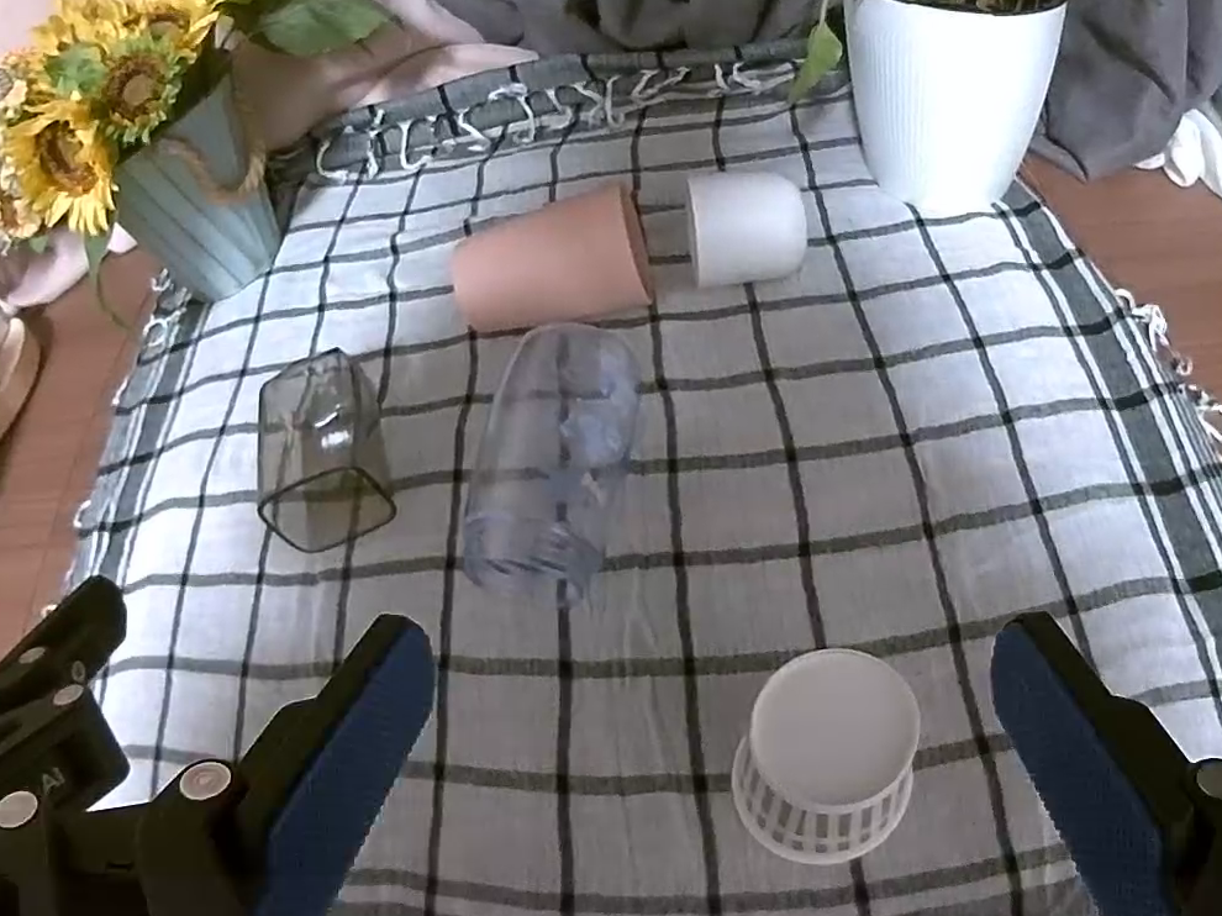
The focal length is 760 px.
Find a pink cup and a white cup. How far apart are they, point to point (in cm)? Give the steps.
Pink cup: pixel (559, 274), depth ≈ 41.4 cm
White cup: pixel (744, 231), depth ≈ 42.1 cm
Gap across the image ≈ 10.6 cm
Depth gap = 42.1 − 41.4 = 0.7 cm
Straight-line distance = √(gap across the image² + depth gap²) = √(10.6² + 0.7²) = 10.6 cm
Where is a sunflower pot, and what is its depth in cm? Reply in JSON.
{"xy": [201, 219], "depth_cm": 46.0}
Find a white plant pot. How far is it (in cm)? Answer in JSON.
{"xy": [954, 108], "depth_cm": 41.8}
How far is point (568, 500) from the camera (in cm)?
31.8
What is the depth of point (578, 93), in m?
0.578
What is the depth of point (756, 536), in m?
0.360
